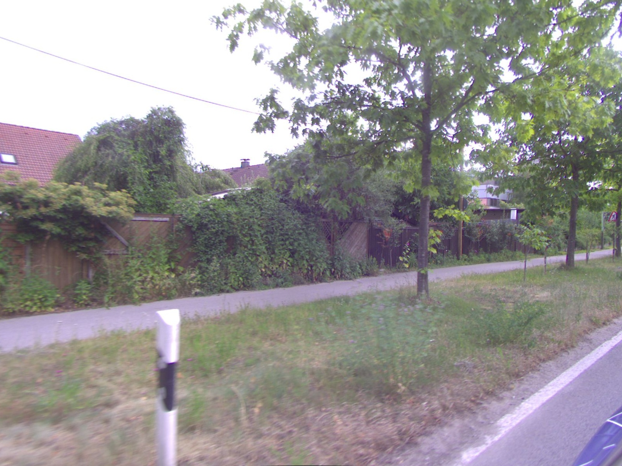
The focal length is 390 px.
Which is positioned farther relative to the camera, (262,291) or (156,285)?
(262,291)

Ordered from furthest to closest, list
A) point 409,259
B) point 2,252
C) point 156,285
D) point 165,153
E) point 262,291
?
1. point 409,259
2. point 165,153
3. point 262,291
4. point 156,285
5. point 2,252

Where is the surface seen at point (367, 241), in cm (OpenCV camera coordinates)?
(214, 31, 1456)

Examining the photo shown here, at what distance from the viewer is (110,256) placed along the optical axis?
881 cm

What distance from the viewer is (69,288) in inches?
316

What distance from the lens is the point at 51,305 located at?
7.40 m

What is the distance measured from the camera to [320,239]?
40.6 feet

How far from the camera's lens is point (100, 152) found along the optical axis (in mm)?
11142

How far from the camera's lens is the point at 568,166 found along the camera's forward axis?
14540 millimetres

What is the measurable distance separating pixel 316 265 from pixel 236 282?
305 centimetres

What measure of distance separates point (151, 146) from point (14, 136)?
811 inches

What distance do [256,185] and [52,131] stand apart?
24.5 meters

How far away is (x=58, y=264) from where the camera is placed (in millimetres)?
8166

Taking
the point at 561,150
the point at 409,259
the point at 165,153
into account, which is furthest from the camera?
the point at 409,259

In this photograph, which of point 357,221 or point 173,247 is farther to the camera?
point 357,221

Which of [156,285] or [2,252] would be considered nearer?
[2,252]

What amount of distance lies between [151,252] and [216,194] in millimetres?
2630

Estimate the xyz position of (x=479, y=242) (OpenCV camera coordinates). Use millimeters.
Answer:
(8852, 480, 20360)

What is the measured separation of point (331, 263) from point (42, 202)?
792 cm

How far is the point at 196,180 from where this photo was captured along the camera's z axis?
13.5 m

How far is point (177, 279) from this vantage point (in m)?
8.96

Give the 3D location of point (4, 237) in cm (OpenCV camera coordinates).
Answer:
(-603, 7, 757)

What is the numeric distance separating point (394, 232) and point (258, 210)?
20.2 ft
